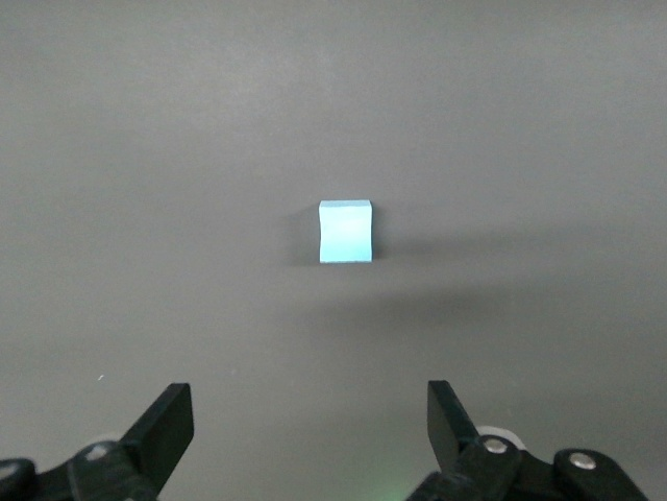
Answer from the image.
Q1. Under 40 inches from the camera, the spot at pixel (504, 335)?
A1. Yep.

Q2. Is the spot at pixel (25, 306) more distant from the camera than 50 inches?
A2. Nope.

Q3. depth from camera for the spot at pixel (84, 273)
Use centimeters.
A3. 51 centimeters.

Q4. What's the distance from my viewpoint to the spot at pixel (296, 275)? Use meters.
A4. 0.51 meters.

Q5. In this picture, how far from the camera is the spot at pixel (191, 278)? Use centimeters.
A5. 51 centimeters.

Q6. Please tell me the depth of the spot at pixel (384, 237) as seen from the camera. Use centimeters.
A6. 50 centimeters.

